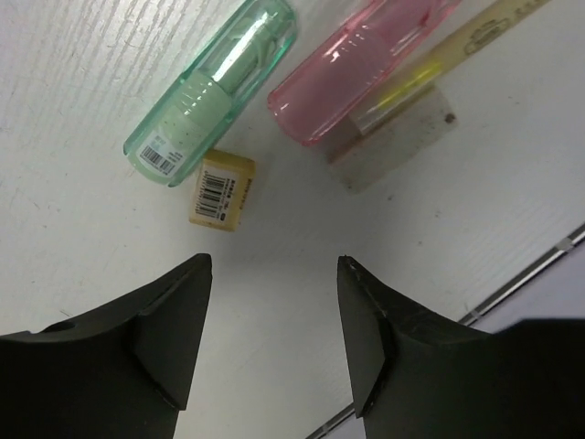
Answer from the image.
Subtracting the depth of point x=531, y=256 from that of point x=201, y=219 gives -4.2cm.
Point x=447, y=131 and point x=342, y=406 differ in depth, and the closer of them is point x=447, y=131.
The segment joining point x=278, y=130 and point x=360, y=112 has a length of 3.5cm.
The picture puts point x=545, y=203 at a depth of 18.4cm.
